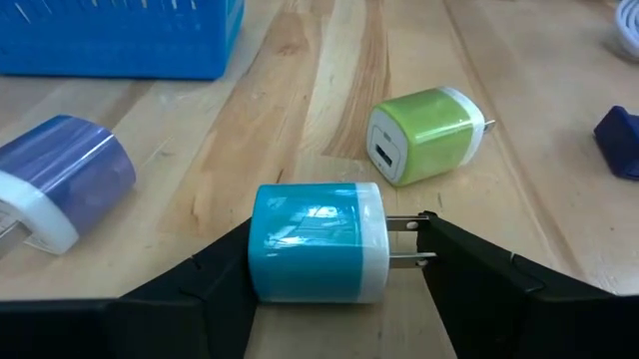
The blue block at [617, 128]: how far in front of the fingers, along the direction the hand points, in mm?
50 mm
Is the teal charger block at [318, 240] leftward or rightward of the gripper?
left
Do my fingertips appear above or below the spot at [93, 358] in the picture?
above
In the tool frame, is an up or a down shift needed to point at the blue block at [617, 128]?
up
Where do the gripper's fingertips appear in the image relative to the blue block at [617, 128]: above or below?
below
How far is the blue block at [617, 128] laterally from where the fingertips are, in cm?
12.6 cm right
